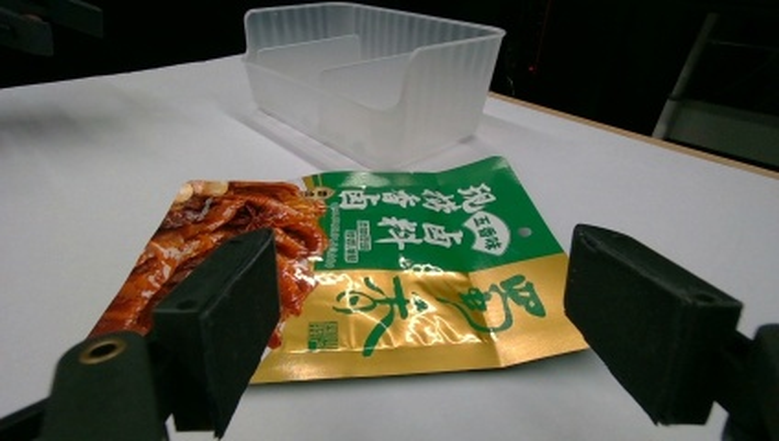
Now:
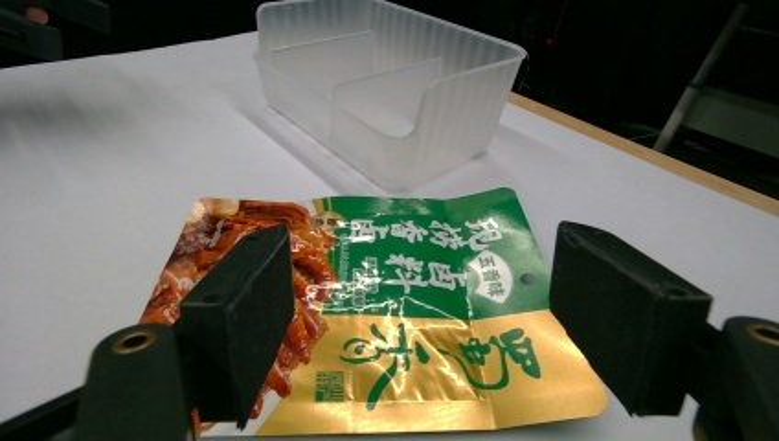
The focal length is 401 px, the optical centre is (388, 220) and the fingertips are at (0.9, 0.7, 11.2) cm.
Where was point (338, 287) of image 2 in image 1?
[330, 247]
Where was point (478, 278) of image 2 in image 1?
[474, 235]
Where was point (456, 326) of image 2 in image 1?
[454, 277]
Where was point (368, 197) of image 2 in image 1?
[358, 172]
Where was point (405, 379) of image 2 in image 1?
[403, 326]
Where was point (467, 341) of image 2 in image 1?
[466, 291]
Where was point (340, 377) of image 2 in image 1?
[334, 327]
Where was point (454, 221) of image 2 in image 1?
[446, 189]
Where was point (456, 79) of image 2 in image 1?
[439, 51]
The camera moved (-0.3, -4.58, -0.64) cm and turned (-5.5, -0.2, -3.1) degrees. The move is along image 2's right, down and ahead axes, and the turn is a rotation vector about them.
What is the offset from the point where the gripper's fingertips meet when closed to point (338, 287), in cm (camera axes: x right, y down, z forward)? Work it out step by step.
Same point in image 1: (330, 247)
Lens distortion: small
Without the rotation = (330, 247) rotated by (5.5, 0.2, 3.1) degrees = (331, 205)
Shift in y = 205 - 287 = -82 px
Pixels from centre = 205 - 220 = -15 px
Depth = (focal length * move down - pixels from centre * move ahead) / shift = (401 * (-4.58) - (-15) * (-0.64)) / (-82) = (-1836.58 - 9.6) / (-82) = -1846.18 / (-82) = 22.5 cm
Right of the camera = (x - centre x) * depth / focal length = (338 - 388) * 22.5 / 401 = -2.8 cm
Down from the camera = (y - centre y) * depth / focal length = (287 - 220) * 22.5 / 401 = 3.8 cm
From the fingertips = (right, down, depth) - fingertips = (-2.8, 3.8, 22.5) - (0.9, 0.7, 11.2) = (-3.7, 3.1, 11.3) cm
Between the fingers? no
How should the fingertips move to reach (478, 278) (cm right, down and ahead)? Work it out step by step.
Same point in image 1: (474, 235)
Lens distortion: small
Without the rotation = (474, 235) rotated by (5.5, 0.2, 3.1) degrees = (476, 201)
Shift in y = 201 - 278 = -77 px
Pixels from centre = 201 - 220 = -19 px
Depth = (focal length * move down - pixels from centre * move ahead) / shift = (401 * (-4.58) - (-19) * (-0.64)) / (-77) = (-1836.58 - 12.16) / (-77) = -1848.74 / (-77) = 24.0 cm
Right of the camera = (x - centre x) * depth / focal length = (478 - 388) * 24.0 / 401 = 5.4 cm
Down from the camera = (y - centre y) * depth / focal length = (278 - 220) * 24.0 / 401 = 3.5 cm
From the fingertips = (right, down, depth) - fingertips = (5.4, 3.5, 24.0) - (0.9, 0.7, 11.2) = (4.5, 2.8, 12.8) cm
Between the fingers? no
